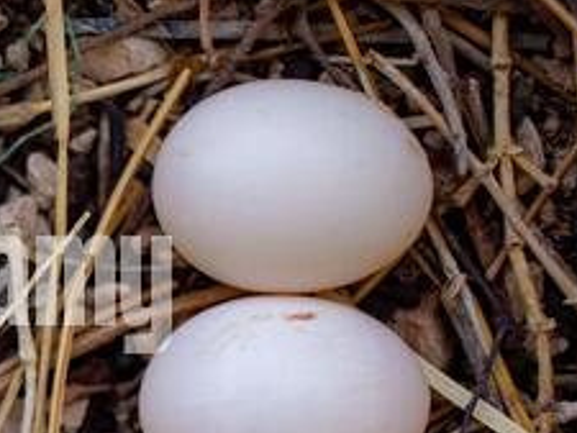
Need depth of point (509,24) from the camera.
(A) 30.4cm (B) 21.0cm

(A)

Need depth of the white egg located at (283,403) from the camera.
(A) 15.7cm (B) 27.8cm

(B)

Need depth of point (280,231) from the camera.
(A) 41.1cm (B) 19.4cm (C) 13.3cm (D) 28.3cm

(D)

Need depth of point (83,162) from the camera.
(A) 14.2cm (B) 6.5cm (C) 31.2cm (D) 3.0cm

(C)

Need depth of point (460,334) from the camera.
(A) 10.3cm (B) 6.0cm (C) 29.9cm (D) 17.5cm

(C)

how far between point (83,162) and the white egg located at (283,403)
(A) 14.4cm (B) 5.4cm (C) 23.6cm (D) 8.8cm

(B)

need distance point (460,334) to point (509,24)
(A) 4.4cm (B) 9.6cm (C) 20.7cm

(A)

